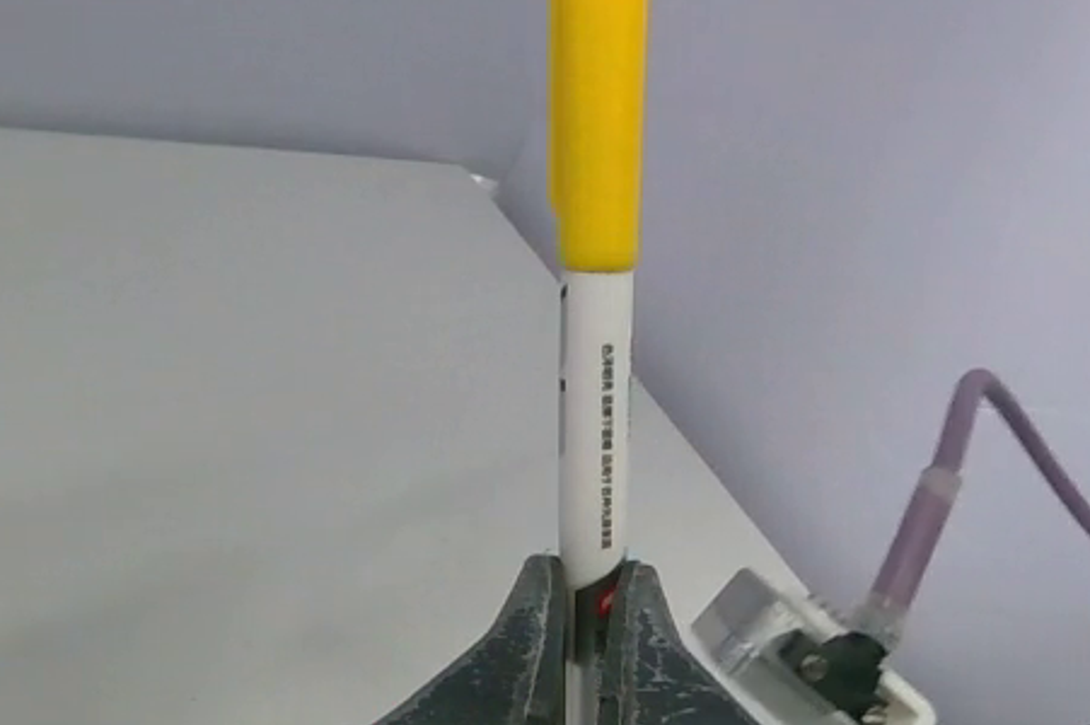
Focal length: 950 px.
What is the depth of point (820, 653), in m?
0.216
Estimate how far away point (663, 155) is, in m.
0.793
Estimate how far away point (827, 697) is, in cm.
21.6
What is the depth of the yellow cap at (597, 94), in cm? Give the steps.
True span ≈ 1.2 cm
Edge pixels: (551, 93), (643, 96)
Span in the image = sqrt((643 - 551)^2 + (96 - 93)^2) = 92 px
Distance = focal length * true span / span in the image = 950 * 1.2 / 92 = 12.4 cm
